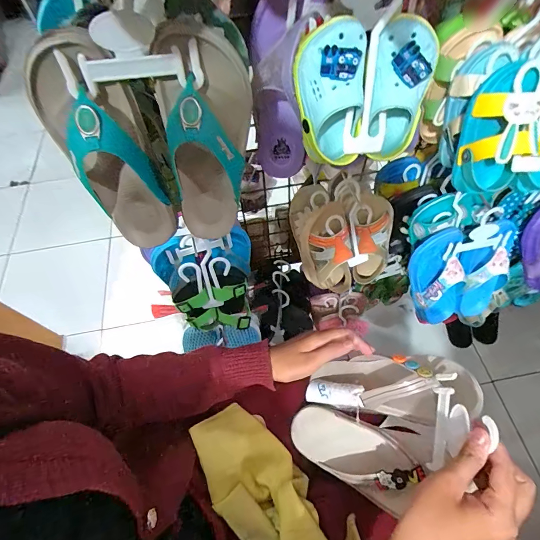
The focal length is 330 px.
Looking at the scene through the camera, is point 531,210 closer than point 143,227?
No

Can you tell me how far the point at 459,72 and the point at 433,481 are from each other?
1.359 ft

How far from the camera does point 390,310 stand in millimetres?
1164

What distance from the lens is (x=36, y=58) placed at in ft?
0.843

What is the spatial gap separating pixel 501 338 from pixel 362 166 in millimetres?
811

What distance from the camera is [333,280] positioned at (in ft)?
2.268

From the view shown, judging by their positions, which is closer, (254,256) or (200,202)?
(200,202)

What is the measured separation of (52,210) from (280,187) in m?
1.136

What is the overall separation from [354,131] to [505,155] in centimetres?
16.1

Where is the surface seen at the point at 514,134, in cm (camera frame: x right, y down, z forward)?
(24.6, -13.6, 33.1)

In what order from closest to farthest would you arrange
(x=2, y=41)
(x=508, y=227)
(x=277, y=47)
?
(x=277, y=47) < (x=508, y=227) < (x=2, y=41)

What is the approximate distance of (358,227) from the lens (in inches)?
23.09

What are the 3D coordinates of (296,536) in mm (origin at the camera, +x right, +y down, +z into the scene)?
(29, 289, 356)

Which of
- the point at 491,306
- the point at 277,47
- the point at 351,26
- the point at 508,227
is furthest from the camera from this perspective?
the point at 491,306

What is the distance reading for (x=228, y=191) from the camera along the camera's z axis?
0.371m

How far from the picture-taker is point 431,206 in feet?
1.833

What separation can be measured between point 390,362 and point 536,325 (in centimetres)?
93.9

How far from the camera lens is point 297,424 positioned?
1.379ft

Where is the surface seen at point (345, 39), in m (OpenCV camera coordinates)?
(0.062, -0.191, 0.272)

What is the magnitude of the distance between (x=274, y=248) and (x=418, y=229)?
37.4cm

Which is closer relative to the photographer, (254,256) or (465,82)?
(465,82)

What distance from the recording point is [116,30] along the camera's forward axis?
24.9 cm

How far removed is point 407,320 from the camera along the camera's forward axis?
45.07 inches
